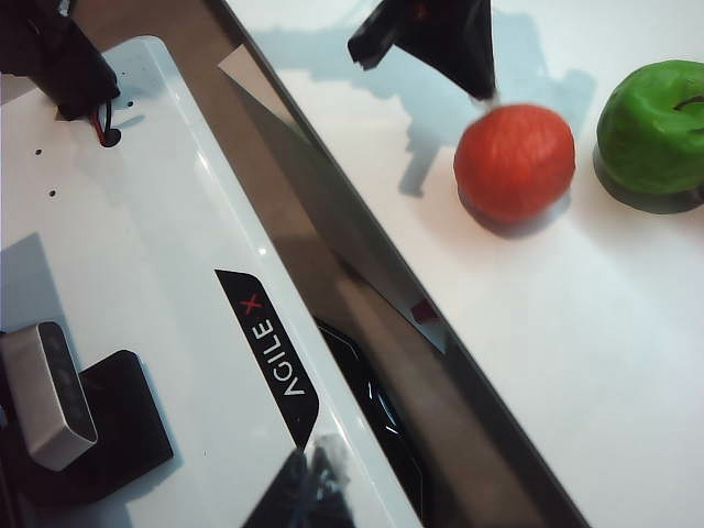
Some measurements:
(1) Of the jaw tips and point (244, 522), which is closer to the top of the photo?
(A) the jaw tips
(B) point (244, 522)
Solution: A
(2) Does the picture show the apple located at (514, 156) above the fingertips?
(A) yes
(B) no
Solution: A
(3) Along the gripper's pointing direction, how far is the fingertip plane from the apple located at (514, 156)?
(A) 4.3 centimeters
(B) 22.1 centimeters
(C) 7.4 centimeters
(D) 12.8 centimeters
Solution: B
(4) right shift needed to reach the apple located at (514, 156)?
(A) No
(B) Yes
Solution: B
